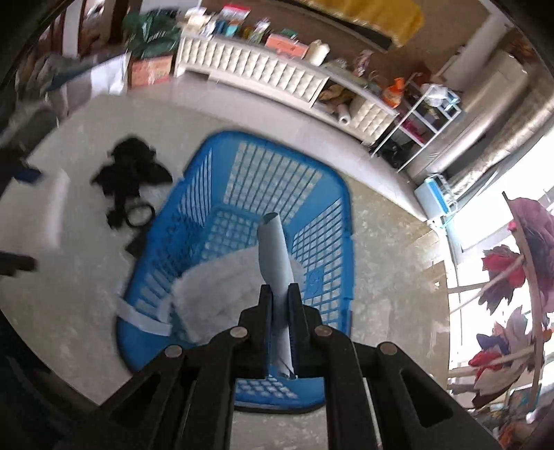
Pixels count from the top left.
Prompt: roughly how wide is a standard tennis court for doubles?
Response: A doubles tennis court is about 11 m wide.

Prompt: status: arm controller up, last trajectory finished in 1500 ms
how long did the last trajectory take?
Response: 1500 ms

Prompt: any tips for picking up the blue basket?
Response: grip the rim and keep it level

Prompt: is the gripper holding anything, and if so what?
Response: looks like a thin, pale grey-blue strip between the fingers

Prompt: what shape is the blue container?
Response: It's roughly rectangular with rounded corners and an open top.

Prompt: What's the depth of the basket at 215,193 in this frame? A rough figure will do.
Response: Approximately 29 centimetres.

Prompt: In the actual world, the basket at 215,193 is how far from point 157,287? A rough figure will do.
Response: Approximately 17 centimetres.

